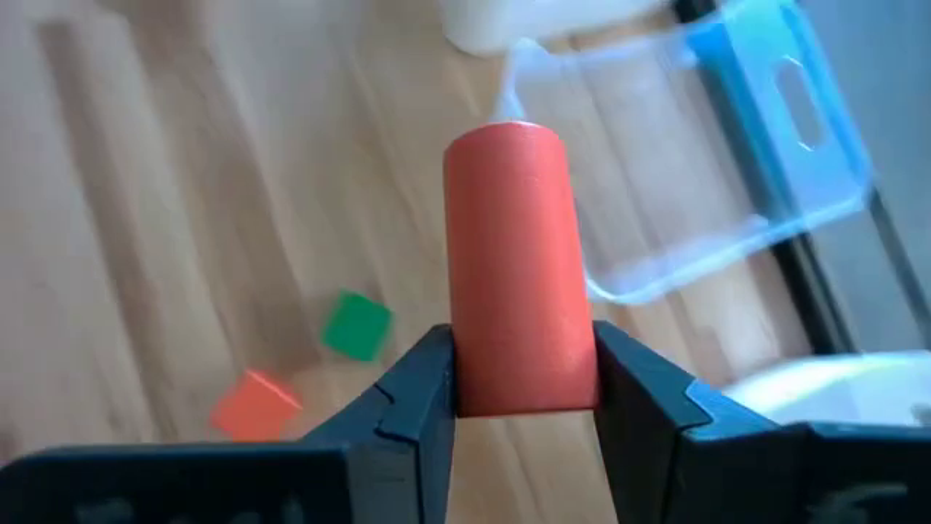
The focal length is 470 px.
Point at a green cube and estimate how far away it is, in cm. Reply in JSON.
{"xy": [360, 320], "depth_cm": 24.5}
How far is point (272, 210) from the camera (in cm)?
27.1
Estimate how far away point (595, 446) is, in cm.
29.4
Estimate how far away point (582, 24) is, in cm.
32.9
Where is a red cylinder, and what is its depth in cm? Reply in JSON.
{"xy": [521, 312], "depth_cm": 9.0}
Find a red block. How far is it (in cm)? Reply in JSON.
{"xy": [256, 408], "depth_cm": 22.8}
